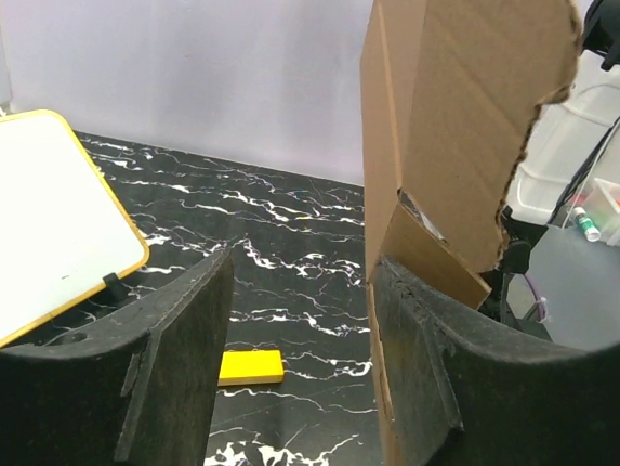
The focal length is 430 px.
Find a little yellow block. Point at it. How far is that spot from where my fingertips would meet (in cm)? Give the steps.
Where the fingertips would meet: at (300, 263), depth ≈ 14.9 cm
Little yellow block: at (245, 367), depth ≈ 41.5 cm
Forward = object depth - fingertip depth = 41.5 - 14.9 = 26.6 cm
Right of the fingertips ≈ -5.8 cm
Down from the fingertips ≈ 13.7 cm
Total distance = √(forward² + right² + down²) = √(26.6² + (-5.8)² + 13.7²) = 30.5 cm
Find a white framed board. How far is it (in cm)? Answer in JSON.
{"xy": [50, 230], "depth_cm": 43.1}
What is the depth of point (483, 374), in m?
0.058
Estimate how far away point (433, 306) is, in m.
0.094
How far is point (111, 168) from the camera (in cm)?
65.3
